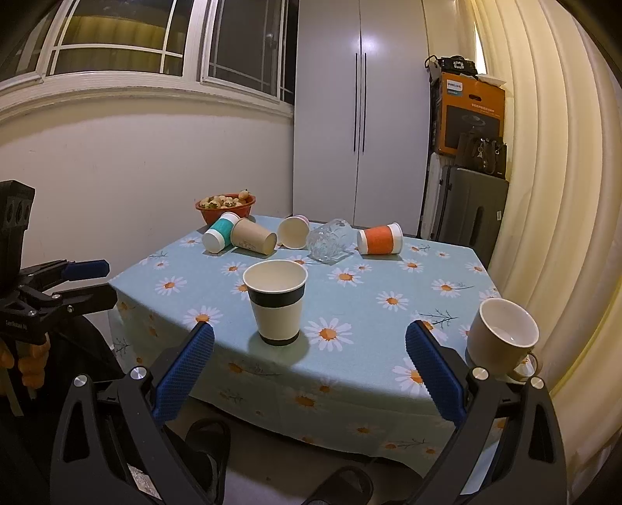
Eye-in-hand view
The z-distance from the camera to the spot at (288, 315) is 264 millimetres.
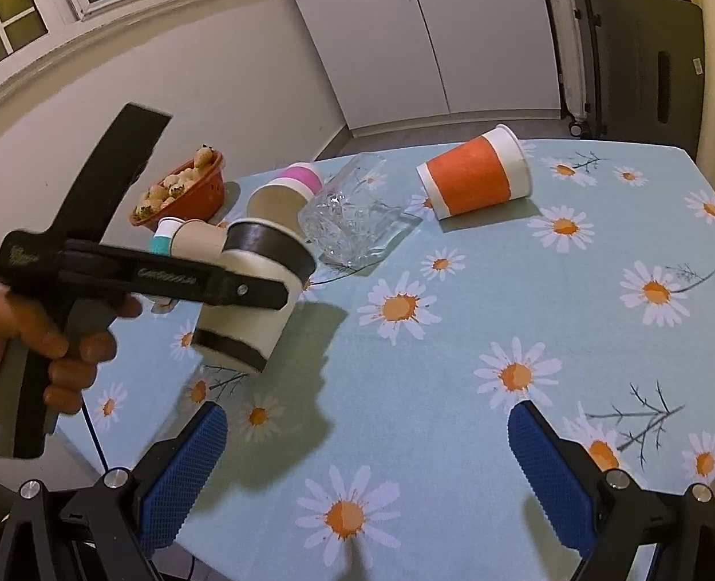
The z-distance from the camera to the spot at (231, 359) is 206 millimetres.
